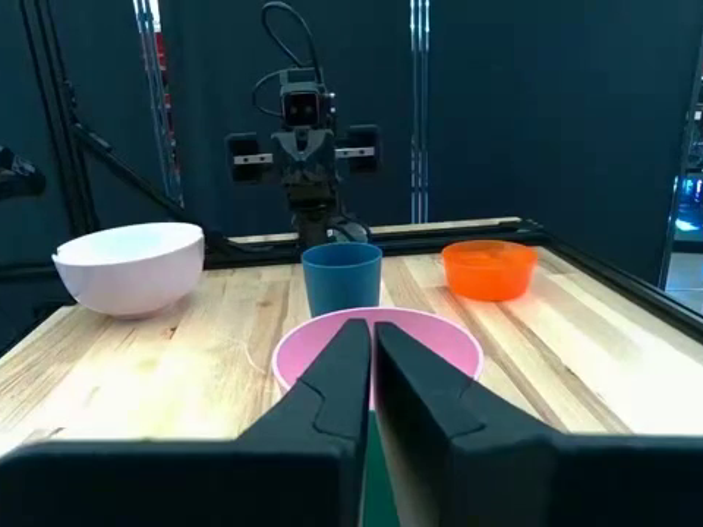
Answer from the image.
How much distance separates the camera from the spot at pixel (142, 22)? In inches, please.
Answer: 57.9 in
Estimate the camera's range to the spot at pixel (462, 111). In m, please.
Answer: 1.568 m
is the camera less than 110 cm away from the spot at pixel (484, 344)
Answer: yes
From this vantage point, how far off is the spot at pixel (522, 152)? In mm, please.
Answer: 1603 mm
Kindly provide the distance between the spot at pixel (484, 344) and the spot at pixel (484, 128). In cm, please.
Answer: 124.9 cm
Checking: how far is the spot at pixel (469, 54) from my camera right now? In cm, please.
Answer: 151.4 cm
